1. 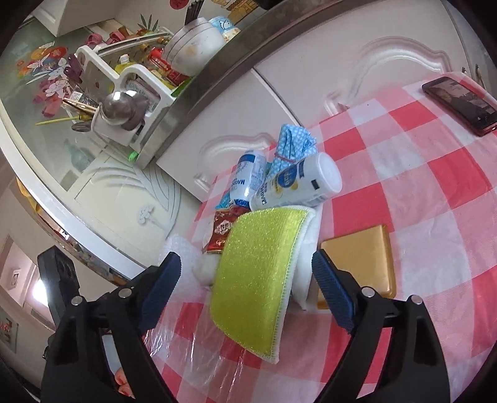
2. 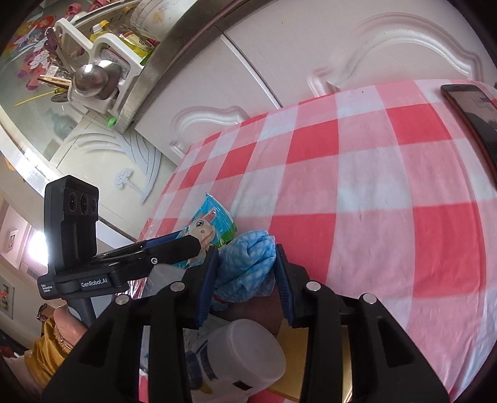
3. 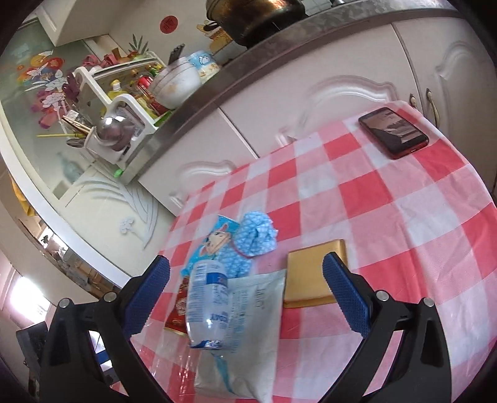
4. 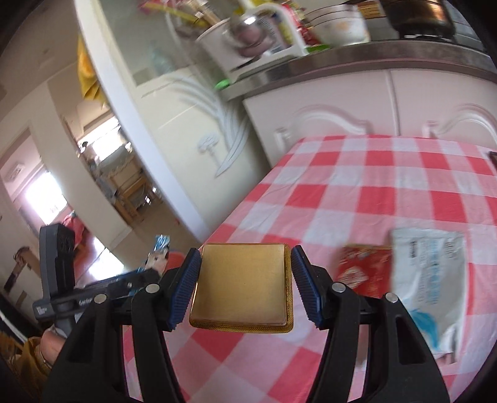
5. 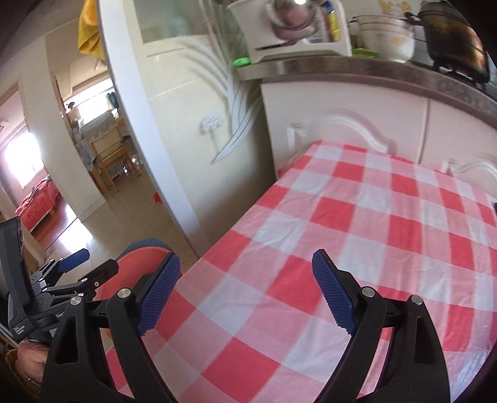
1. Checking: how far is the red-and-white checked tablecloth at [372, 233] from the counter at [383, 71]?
286mm.
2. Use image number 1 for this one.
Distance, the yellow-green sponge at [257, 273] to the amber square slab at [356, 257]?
76mm.
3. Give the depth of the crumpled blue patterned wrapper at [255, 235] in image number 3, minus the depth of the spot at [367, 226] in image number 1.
57mm.
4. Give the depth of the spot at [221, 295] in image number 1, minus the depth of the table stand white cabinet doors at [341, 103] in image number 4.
-179mm.
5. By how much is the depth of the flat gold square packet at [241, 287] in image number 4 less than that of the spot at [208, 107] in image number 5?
330mm.
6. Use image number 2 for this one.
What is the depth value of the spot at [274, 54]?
192mm.
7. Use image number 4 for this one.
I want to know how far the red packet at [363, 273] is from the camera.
136mm.
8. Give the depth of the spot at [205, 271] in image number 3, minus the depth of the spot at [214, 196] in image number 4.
-414mm.
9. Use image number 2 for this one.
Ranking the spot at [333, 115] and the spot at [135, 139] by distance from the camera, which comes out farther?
The spot at [135, 139].
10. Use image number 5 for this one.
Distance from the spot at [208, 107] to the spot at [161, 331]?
477mm.
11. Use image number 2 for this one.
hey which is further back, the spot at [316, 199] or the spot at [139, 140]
The spot at [139, 140].
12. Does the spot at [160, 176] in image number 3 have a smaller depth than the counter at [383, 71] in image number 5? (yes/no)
No.
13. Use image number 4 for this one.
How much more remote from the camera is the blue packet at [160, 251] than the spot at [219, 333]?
51mm.
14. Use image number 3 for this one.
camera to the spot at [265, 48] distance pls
238mm.
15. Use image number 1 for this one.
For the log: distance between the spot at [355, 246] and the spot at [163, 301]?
134mm.
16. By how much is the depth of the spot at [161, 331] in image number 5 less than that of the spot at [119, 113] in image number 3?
233mm.
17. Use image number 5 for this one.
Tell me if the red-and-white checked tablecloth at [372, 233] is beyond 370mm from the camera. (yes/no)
No.
